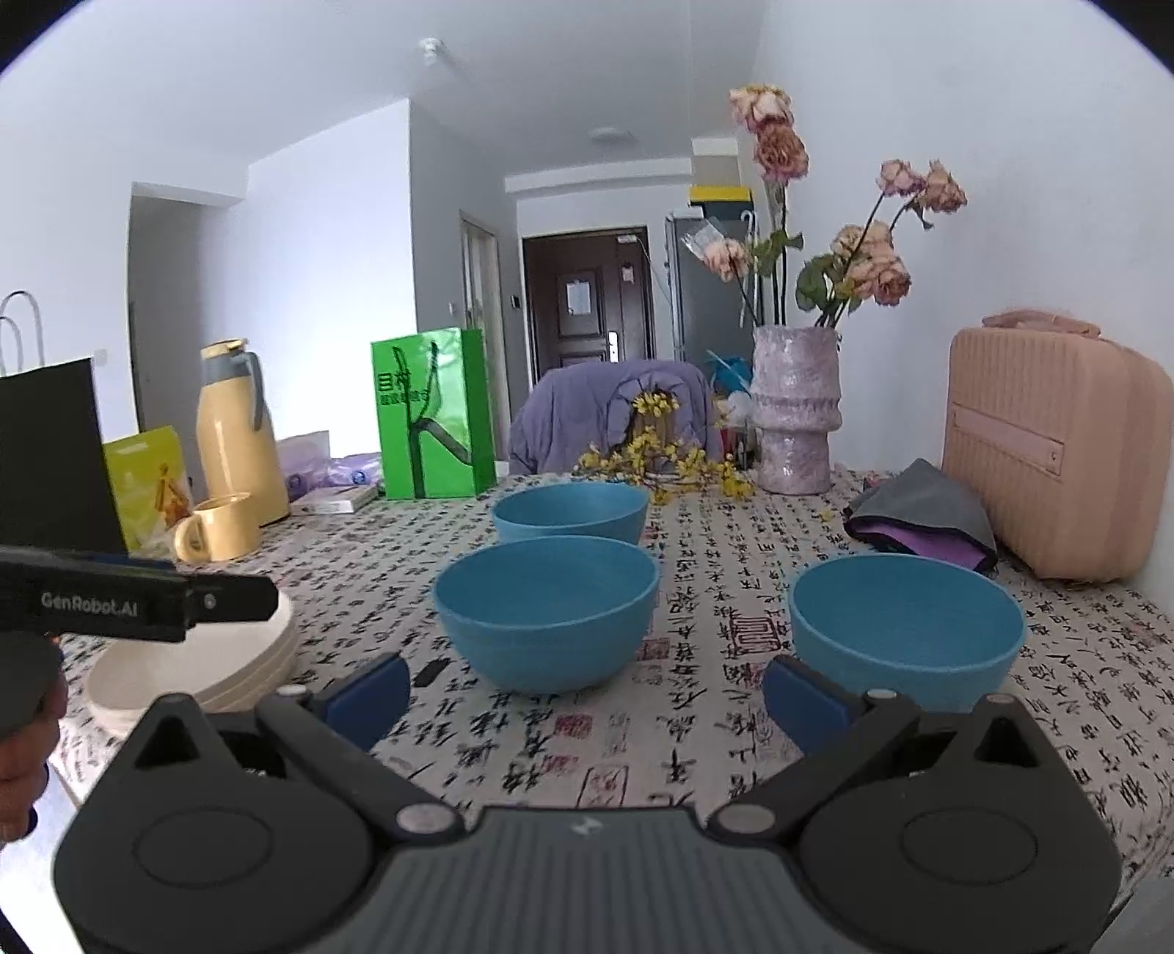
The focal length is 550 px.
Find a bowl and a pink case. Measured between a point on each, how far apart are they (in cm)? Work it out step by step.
Bowl: pixel (540, 588), depth ~ 40.9 cm
Pink case: pixel (1049, 452), depth ~ 36.0 cm
Gap across the image ~ 46.5 cm
Depth gap = 40.9 - 36.0 = 4.9 cm
Distance = sqrt(gap across the image**2 + depth gap**2) = sqrt(46.5**2 + 4.9**2) = 46.8 cm
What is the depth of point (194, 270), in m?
2.902
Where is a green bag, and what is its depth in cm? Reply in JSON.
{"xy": [430, 379], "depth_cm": 80.7}
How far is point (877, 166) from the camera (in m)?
0.957
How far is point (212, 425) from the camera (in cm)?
70.4
